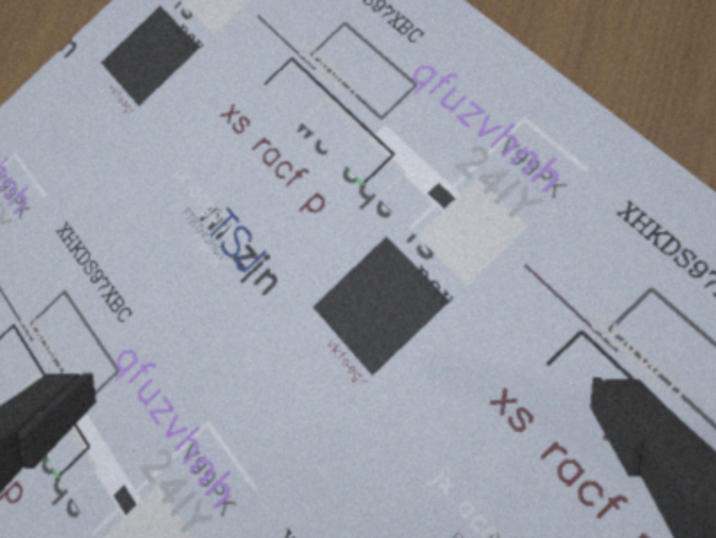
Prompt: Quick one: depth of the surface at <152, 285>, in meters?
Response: Its depth is about 0.173 meters.

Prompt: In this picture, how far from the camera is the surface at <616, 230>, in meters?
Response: Roughly 0.141 meters.

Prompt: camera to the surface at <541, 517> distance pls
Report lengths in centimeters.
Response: I'd estimate 13.1 centimeters.

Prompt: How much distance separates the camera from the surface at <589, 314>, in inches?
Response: That's 5.5 inches.

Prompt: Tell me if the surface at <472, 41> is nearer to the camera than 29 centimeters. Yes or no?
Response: yes

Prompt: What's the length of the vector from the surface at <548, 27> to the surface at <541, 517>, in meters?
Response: Roughly 0.114 meters in a straight line.

